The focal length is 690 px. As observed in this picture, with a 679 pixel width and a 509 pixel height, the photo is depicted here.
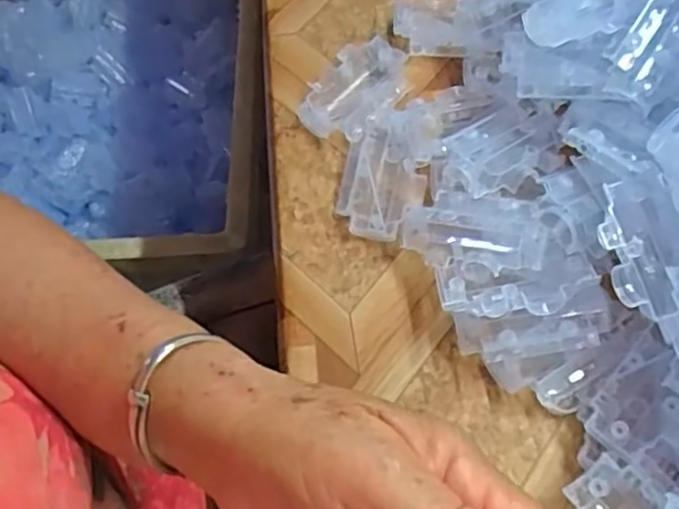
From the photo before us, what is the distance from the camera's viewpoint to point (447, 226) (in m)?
0.333

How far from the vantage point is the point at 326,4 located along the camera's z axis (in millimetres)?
422

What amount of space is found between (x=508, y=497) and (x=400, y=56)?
10.01 inches

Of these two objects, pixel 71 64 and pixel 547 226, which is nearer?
pixel 547 226

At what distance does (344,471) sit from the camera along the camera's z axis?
221 mm

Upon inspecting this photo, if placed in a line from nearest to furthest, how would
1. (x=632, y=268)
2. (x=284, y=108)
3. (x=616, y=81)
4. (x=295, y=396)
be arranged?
1. (x=295, y=396)
2. (x=632, y=268)
3. (x=616, y=81)
4. (x=284, y=108)

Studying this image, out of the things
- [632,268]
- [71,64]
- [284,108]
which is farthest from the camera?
[71,64]

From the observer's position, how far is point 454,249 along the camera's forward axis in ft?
1.075

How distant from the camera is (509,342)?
0.311 m

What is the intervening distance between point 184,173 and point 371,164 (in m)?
0.587

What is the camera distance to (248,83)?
2.367ft

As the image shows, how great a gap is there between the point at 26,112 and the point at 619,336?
89.6 centimetres

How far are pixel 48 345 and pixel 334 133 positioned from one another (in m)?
0.183

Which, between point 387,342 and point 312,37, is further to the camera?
point 312,37

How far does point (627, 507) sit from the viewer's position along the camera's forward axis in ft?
0.961

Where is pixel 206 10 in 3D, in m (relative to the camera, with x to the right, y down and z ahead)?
(-0.190, -0.350, 0.967)

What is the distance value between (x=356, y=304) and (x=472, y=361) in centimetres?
6.3

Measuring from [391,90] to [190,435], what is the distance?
22.4 cm

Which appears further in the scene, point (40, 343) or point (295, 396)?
point (40, 343)

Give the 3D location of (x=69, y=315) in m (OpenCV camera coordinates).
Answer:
(-0.113, 0.025, 0.290)

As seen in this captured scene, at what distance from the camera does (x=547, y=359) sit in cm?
31.3

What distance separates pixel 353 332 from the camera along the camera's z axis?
0.341 m

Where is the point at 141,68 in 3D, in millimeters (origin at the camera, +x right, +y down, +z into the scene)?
(-273, -257, 936)
